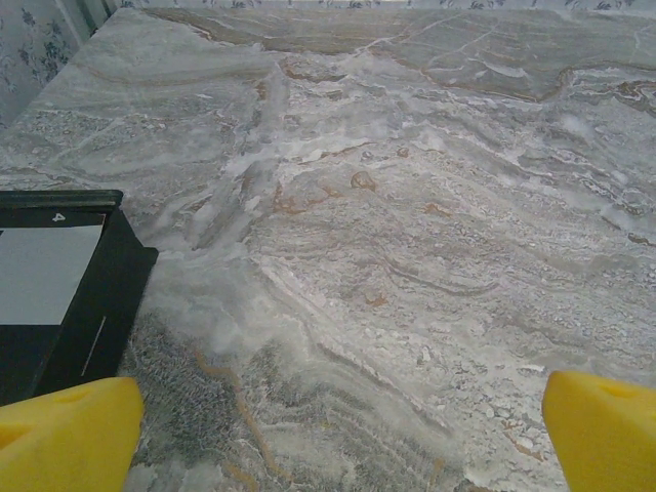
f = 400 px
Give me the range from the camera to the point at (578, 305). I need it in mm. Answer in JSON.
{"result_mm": 173}
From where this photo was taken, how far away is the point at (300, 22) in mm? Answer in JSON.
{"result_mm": 345}
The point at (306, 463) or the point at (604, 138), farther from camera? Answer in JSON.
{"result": "point at (604, 138)"}
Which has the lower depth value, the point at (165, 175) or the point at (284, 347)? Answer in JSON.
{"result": "point at (284, 347)"}
